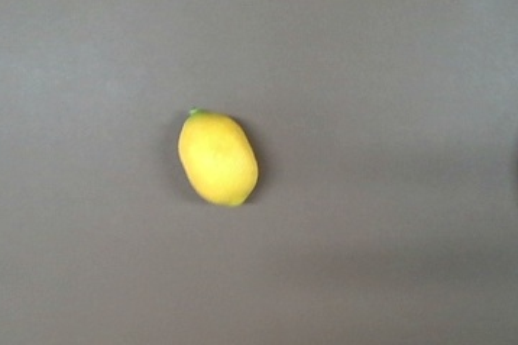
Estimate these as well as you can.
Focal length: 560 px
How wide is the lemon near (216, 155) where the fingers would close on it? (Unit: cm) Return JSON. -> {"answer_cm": 6.0}
